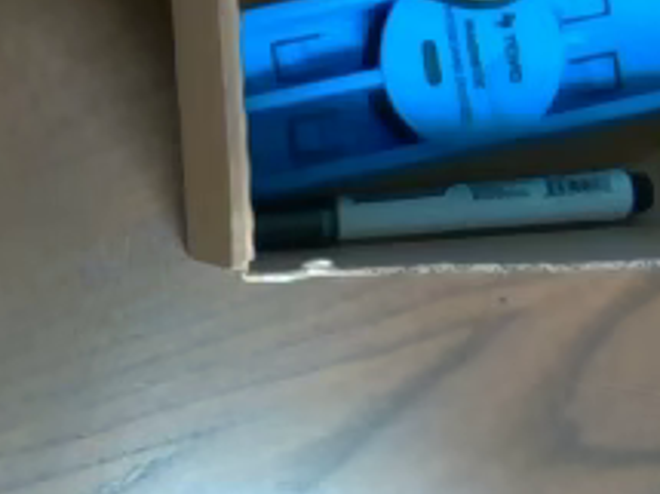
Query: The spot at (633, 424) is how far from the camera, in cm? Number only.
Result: 34.5
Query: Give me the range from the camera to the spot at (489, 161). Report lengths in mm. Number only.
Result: 327
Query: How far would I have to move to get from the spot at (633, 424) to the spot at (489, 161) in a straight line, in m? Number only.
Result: 0.101
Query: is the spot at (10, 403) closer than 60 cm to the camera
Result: yes
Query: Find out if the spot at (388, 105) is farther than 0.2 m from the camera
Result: yes
